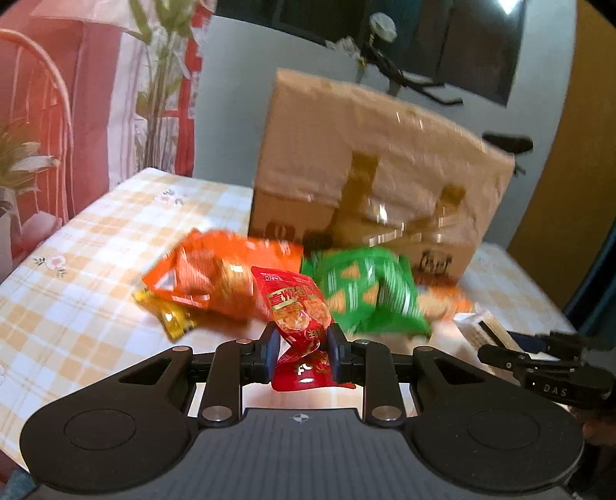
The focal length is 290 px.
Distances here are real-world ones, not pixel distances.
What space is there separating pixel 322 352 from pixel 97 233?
35.2 cm

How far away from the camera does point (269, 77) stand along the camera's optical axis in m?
1.130

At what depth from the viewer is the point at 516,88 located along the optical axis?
92.7cm

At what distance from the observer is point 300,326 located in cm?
13.7

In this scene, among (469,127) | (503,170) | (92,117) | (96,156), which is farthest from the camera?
(469,127)

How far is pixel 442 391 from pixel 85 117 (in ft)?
1.789

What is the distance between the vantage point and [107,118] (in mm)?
391

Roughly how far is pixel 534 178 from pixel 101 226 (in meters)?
1.569

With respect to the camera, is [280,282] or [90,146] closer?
[280,282]

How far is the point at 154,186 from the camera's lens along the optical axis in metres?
0.476

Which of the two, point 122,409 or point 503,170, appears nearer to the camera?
point 122,409

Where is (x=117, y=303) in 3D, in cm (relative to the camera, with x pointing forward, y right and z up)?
(24.1, -18.3, -4.2)

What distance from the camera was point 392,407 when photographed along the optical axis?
0.061 metres

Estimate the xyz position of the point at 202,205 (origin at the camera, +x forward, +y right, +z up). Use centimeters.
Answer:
(44.6, -16.2, 9.0)

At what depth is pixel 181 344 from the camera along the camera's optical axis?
227 mm

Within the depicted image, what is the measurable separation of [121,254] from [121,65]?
1.217 feet

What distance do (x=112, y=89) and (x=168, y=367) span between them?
53.7cm

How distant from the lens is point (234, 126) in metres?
1.150

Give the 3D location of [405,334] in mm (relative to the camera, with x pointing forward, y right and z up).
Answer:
(295, 114, -80)

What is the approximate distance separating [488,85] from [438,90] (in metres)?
0.297

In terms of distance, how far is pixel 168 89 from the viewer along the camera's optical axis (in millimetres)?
555

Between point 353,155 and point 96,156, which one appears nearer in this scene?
point 353,155

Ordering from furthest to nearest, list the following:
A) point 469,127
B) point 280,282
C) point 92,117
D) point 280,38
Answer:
point 469,127 > point 280,38 > point 92,117 > point 280,282
